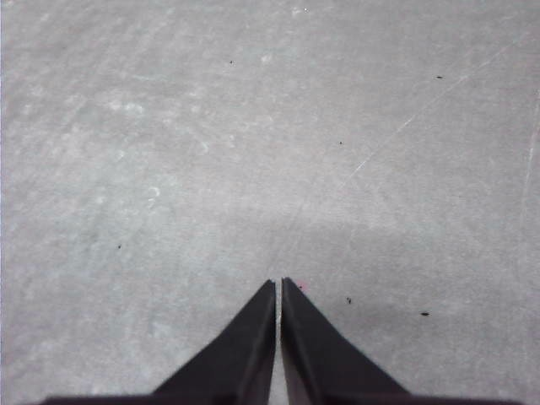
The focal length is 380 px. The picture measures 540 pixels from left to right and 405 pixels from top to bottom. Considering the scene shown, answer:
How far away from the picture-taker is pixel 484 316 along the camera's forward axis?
0.27 m

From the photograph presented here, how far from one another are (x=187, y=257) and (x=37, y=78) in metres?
0.32

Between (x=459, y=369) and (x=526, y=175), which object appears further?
(x=526, y=175)

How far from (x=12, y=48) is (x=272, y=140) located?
1.274 feet

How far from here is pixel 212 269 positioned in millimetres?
306

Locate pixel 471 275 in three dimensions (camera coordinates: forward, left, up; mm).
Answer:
(283, -143, -55)

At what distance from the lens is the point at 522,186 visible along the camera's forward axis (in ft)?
1.04

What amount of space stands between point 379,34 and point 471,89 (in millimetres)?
123

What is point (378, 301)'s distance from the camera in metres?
0.28

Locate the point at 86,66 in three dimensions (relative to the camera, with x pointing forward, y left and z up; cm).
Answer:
(45.8, 22.8, 16.1)

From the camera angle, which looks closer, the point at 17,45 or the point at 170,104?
the point at 170,104

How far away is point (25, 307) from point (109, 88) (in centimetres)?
24.9

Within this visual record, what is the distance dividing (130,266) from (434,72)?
348mm

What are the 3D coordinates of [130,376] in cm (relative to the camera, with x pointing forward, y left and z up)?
(27.0, 10.3, -12.4)

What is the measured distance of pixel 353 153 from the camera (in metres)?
0.35

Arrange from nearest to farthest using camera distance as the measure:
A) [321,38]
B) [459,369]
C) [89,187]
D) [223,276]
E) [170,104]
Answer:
[459,369] < [223,276] < [89,187] < [170,104] < [321,38]

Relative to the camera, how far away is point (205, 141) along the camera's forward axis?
1.239 feet

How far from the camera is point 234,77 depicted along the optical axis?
0.42 m

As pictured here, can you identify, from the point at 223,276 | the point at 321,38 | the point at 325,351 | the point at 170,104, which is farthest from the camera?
the point at 321,38

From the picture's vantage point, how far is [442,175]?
1.082ft

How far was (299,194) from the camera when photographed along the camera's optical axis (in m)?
0.33

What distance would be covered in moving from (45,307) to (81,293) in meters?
0.03

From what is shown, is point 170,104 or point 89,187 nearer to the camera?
point 89,187
